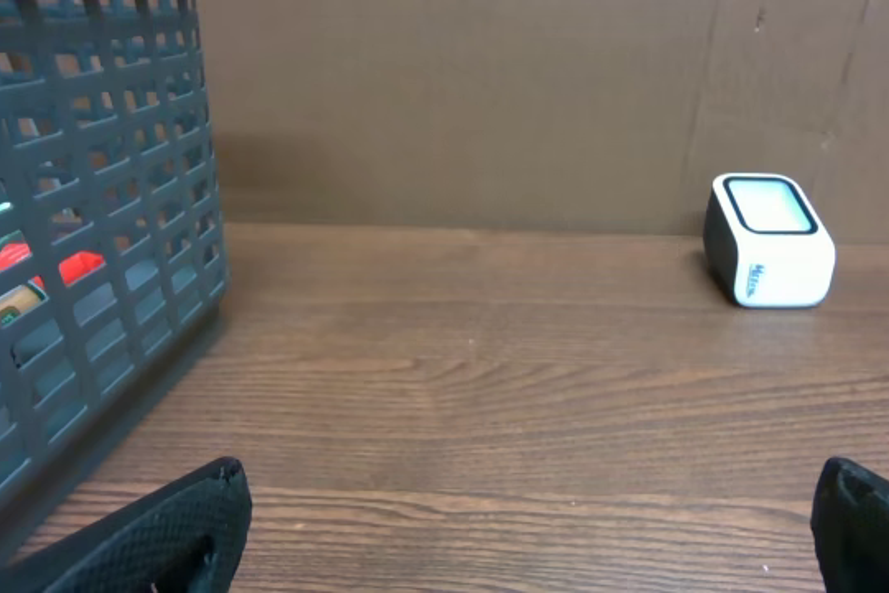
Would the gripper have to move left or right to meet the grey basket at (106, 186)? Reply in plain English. Easy: left.
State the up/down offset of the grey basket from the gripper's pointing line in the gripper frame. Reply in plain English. That's 0.004 metres up, gripper frame.
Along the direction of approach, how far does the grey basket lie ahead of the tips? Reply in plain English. Around 0.197 metres to go.
